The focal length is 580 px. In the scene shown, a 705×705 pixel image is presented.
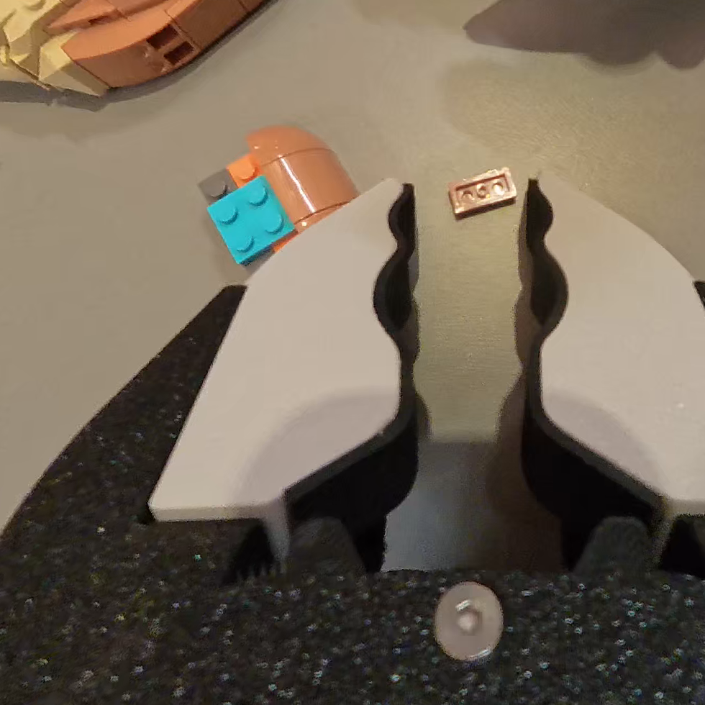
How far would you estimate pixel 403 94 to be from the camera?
0.475 ft

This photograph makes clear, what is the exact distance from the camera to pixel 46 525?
0.074 m

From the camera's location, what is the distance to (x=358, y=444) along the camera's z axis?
0.074 m

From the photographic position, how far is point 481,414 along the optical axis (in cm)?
14.2

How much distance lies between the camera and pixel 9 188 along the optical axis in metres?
0.169

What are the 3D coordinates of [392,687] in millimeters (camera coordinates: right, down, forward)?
(4, 25, 53)

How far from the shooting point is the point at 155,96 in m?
0.160

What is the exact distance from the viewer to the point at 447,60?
0.142 metres

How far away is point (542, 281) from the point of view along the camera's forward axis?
0.097 metres

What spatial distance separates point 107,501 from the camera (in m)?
0.075
